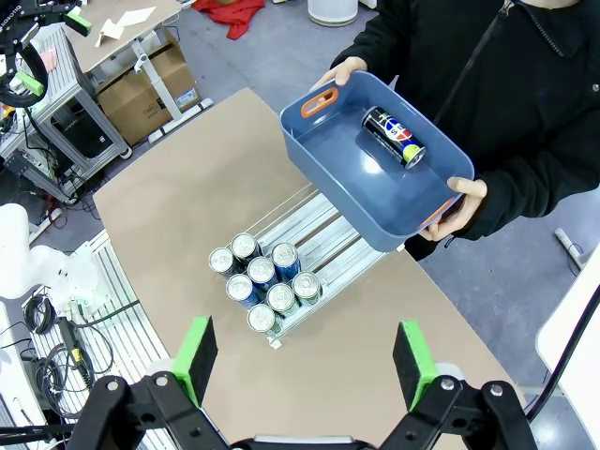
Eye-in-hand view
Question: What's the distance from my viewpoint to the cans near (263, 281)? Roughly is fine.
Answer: 0.63 m

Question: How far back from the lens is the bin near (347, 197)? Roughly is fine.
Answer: 0.48 m

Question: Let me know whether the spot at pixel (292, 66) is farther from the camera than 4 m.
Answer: no

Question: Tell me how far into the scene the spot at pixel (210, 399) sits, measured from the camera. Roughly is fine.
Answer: 0.69 m

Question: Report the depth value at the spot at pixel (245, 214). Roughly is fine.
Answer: 0.84 m

